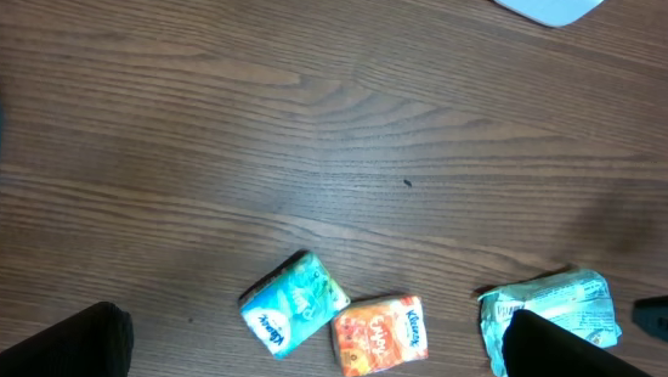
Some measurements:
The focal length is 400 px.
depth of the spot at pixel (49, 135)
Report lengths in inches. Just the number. 12
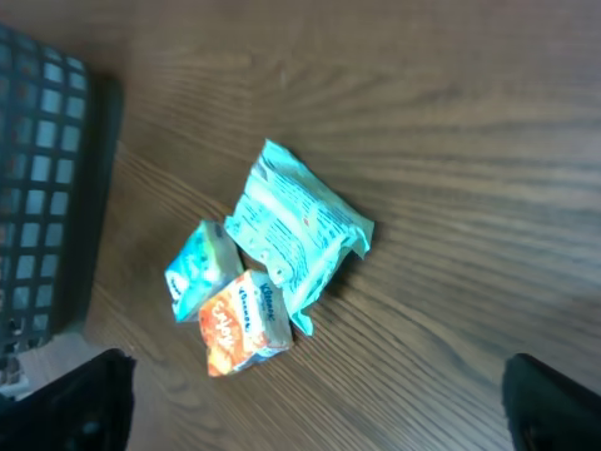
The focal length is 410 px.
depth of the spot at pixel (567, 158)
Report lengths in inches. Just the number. 7
